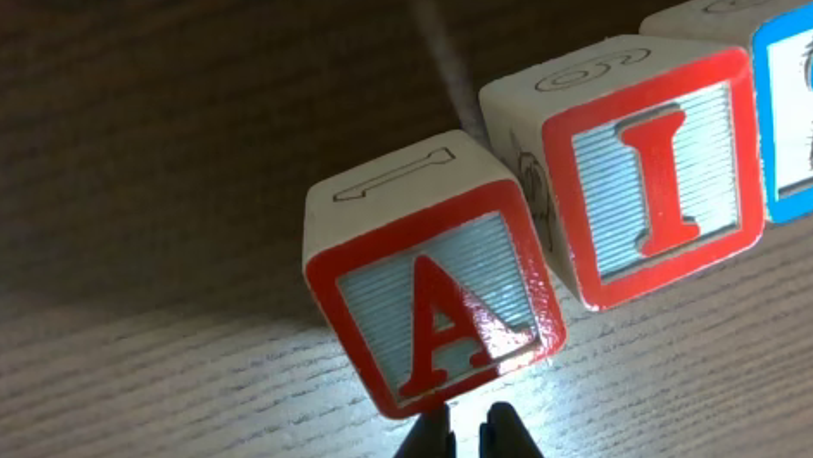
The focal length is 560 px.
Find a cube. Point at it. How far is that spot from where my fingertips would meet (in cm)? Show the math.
Where the fingertips would meet: pixel (457, 436), depth ≈ 9.5 cm
Cube: pixel (422, 256), depth ≈ 7.1 cm
Ahead = object depth − fingertip depth = 7.1 − 9.5 = -2.4 cm
Right of the fingertips ≈ -0.4 cm
Down from the fingertips ≈ -3.1 cm
Distance = √(ahead² + right² + down²) = √((-2.4)² + (-0.4)² + (-3.1)²) = 3.9 cm
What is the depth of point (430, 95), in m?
0.09
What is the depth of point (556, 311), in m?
0.08
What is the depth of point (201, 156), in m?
0.09
